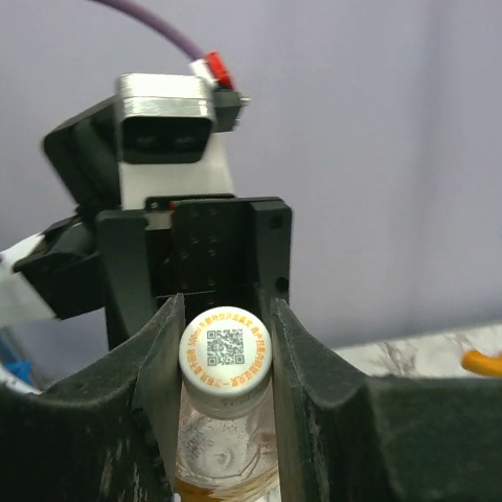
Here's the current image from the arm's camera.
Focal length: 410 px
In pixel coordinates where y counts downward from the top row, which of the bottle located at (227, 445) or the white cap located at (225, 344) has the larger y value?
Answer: the bottle
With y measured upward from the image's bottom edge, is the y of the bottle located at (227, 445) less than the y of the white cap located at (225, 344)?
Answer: yes
